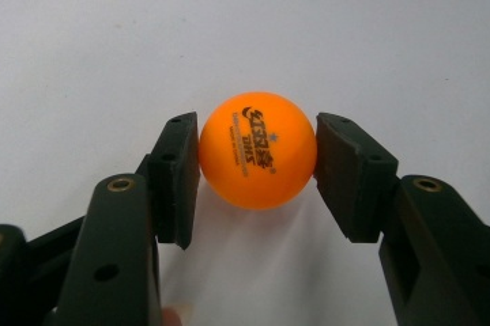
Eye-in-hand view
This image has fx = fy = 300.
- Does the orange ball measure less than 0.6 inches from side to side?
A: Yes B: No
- B
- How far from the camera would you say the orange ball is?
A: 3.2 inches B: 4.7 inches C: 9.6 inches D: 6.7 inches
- A
